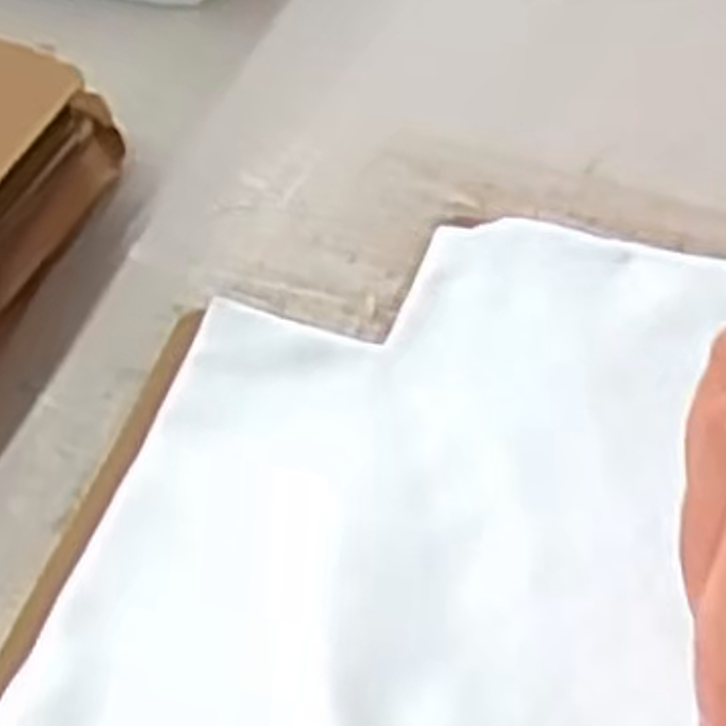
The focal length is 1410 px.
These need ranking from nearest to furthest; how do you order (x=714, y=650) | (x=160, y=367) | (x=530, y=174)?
(x=714, y=650), (x=160, y=367), (x=530, y=174)

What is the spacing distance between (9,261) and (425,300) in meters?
0.107

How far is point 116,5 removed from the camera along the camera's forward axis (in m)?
0.451

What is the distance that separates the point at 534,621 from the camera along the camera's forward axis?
1.000ft

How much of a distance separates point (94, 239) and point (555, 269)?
0.412ft

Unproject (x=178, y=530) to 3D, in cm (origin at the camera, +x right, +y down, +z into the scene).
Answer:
(-4.2, 3.8, 32.5)

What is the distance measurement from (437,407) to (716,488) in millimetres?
95

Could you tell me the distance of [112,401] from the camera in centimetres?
35.1

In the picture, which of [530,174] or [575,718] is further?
[530,174]

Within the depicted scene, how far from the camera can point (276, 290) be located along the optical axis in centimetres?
37.5

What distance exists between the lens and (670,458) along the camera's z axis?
12.80 inches

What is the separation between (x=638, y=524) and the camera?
12.42 inches

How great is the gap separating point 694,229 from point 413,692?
0.516ft

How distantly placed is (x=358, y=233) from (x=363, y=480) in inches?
3.34

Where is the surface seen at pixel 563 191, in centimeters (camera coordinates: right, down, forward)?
(5.6, -4.8, 39.1)

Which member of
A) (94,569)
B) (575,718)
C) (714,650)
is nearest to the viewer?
(714,650)

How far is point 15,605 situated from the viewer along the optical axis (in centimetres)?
31.7

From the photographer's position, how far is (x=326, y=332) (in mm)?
360

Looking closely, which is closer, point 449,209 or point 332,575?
point 332,575

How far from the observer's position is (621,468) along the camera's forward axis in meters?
0.326

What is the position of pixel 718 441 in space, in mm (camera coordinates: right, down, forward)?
(65, 14, 259)

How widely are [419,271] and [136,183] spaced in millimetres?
89

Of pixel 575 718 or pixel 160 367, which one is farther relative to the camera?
pixel 160 367
